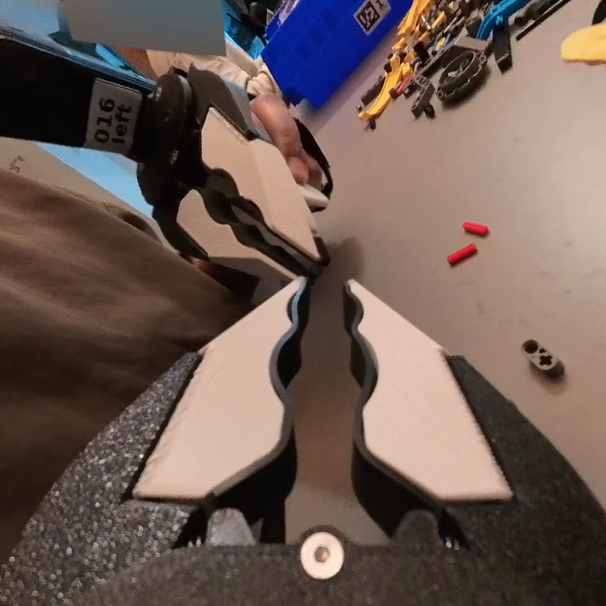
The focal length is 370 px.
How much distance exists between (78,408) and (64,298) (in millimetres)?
86

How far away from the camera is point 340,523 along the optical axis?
17.1 cm

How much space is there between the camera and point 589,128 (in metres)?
0.177

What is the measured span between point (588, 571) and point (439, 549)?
22mm

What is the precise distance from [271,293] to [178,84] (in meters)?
0.225

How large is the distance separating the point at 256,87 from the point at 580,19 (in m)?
0.857

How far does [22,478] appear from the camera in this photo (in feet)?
0.613

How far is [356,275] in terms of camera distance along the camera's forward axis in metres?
0.266

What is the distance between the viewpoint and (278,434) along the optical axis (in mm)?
73

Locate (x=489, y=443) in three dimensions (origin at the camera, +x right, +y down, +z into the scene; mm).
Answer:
(37, 28, 69)

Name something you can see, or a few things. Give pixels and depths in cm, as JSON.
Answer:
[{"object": "grey connector", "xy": [542, 360], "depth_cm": 13.2}]

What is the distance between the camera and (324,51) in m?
0.504

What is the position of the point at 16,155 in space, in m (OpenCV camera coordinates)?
(-1.880, -0.969, 2.701)

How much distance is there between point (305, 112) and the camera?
0.611 meters

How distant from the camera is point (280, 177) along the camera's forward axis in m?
0.169
